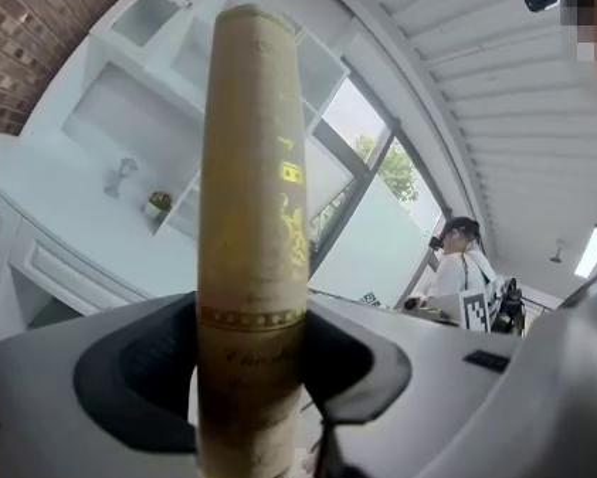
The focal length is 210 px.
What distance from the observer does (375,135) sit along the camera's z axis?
6.370 ft

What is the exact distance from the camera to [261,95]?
0.258ft

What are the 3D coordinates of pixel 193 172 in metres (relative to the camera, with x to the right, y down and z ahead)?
(-0.523, -0.328, 0.949)

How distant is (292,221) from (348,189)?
1975 millimetres

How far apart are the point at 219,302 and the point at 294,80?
110 mm

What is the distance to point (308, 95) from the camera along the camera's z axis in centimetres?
104.2

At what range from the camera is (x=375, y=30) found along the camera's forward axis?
1.192m

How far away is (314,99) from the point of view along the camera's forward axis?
37.68 inches

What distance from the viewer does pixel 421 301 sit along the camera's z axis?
28.2cm

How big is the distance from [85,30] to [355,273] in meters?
2.759

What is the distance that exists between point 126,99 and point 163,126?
0.787ft

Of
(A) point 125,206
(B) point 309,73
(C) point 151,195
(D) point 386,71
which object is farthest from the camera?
(D) point 386,71

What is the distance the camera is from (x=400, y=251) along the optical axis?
105.31 inches

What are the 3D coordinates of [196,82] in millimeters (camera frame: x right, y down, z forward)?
(-459, -741, 759)

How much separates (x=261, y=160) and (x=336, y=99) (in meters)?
1.954

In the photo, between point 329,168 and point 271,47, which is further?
point 329,168

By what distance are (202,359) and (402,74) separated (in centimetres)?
223.7

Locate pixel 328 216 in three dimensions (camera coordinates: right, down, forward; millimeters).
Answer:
(267, -197, 1947)

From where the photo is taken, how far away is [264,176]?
0.081 metres

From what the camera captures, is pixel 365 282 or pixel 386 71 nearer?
pixel 386 71

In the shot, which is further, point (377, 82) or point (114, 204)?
point (377, 82)

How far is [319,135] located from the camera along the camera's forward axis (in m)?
1.622

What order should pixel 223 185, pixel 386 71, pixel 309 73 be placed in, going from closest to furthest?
1. pixel 223 185
2. pixel 309 73
3. pixel 386 71
